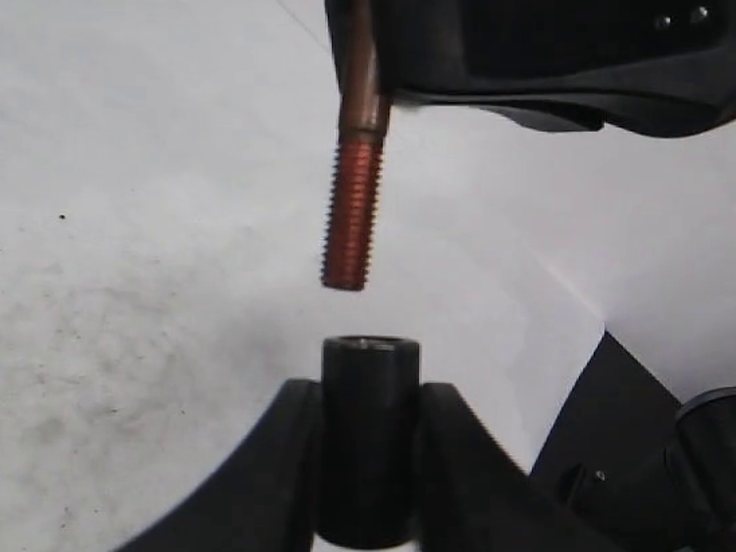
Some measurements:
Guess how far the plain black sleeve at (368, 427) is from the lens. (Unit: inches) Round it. Approximately 4 in.
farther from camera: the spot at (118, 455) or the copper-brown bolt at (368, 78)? The spot at (118, 455).
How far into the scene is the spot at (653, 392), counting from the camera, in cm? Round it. Approximately 74 cm.
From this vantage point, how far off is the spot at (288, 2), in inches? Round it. Approximately 34 in.
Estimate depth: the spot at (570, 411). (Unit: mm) Approximately 629 mm.
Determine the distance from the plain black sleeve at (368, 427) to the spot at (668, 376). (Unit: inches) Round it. Approximately 30 in.
